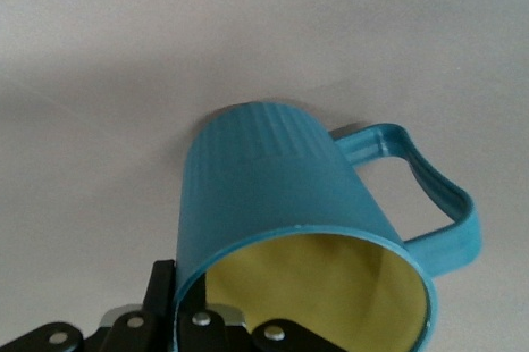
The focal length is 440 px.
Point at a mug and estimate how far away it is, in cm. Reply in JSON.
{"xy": [297, 275], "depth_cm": 19.7}
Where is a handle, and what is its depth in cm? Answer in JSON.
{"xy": [444, 250], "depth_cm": 14.3}
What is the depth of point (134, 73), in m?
0.214
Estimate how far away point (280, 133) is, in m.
0.181
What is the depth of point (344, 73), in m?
0.204
